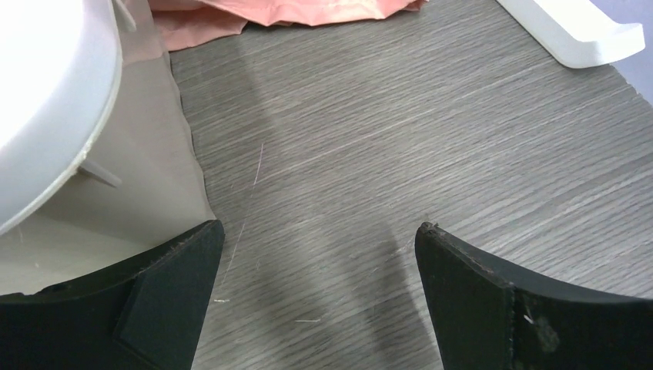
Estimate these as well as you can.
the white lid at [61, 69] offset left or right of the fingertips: 5.3 cm left.
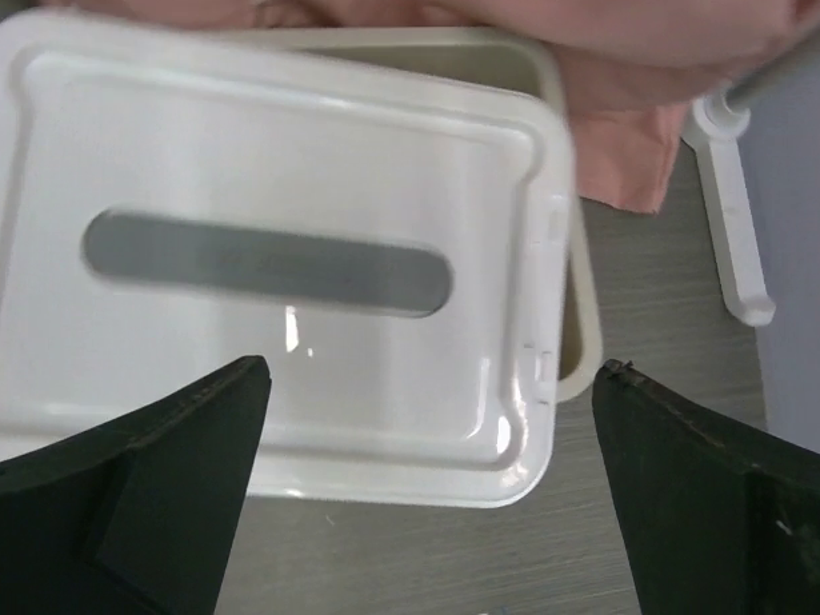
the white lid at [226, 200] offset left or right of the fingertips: 9.9 cm left.
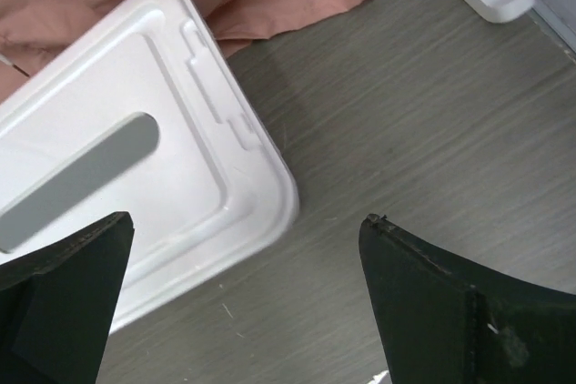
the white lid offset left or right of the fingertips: 8.4 cm left.
